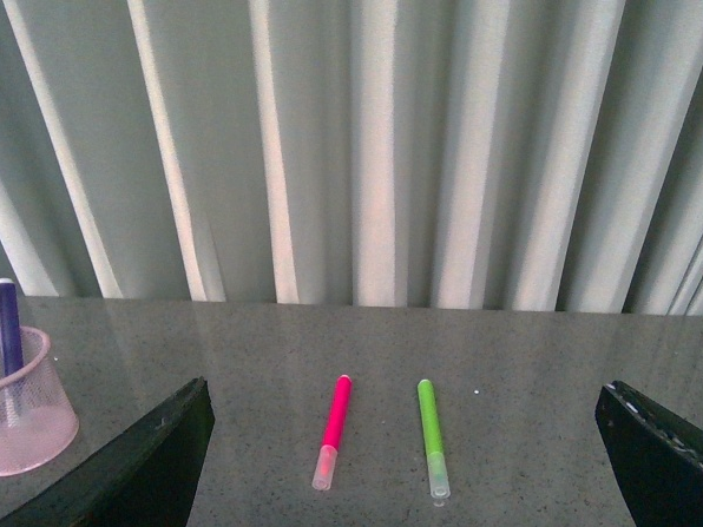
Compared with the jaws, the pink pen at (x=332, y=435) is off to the left.
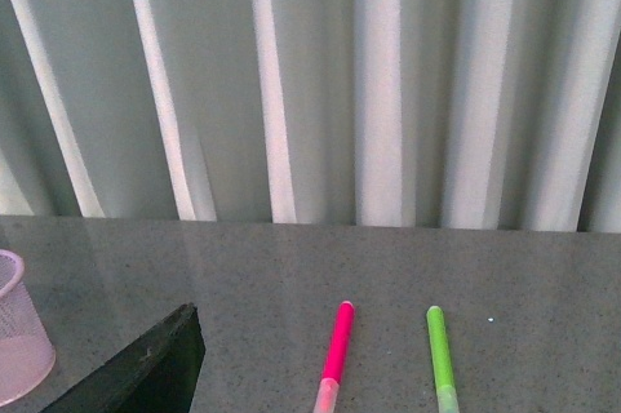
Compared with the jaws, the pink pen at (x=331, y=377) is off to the left.
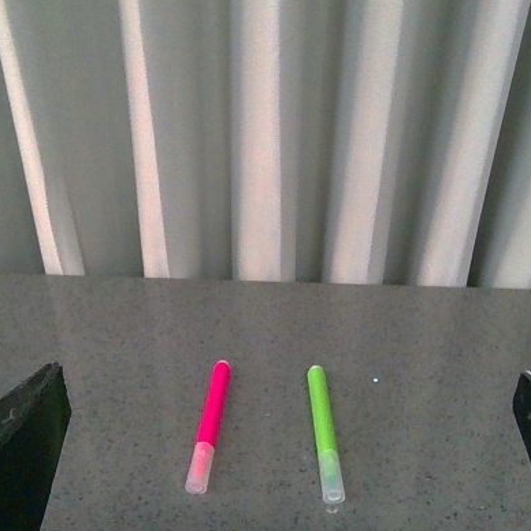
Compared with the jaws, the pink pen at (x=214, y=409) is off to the left.
